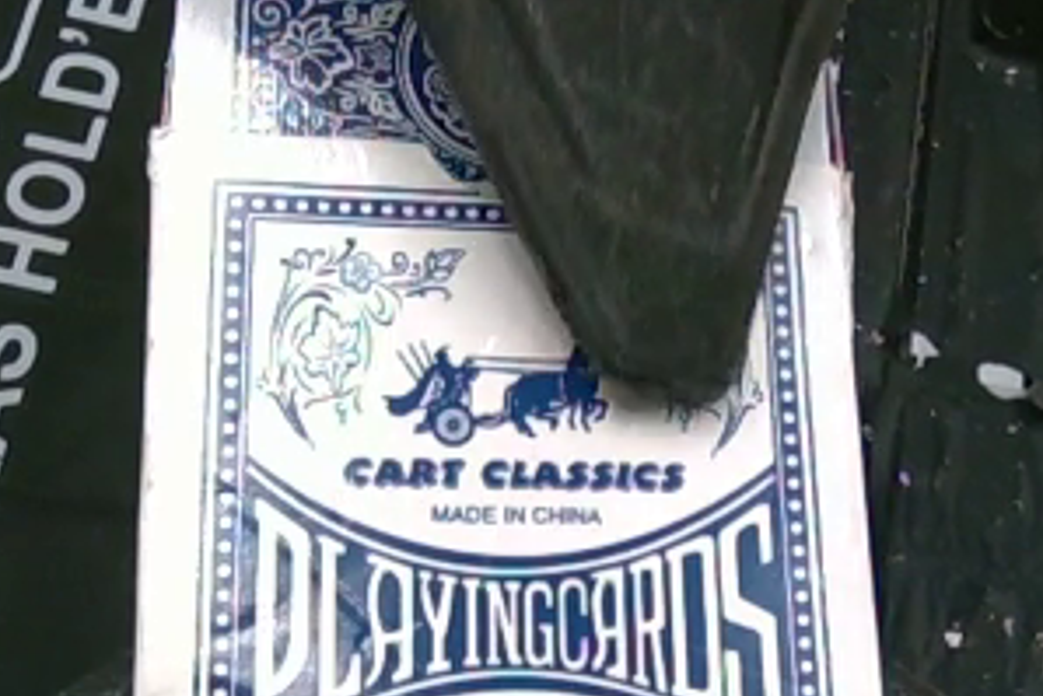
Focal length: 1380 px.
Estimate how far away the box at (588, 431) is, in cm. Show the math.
Physical size: about 6.3 cm
Opposite edges: (145, 431), (855, 431)
Apparent size = 855 - 145 = 710 px
Depth = focal length * physical size / apparent size = 1380 * 6.3 / 710 = 12.2 cm
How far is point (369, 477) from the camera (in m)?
0.12
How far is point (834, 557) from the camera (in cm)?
12.1
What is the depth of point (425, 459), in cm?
11.9
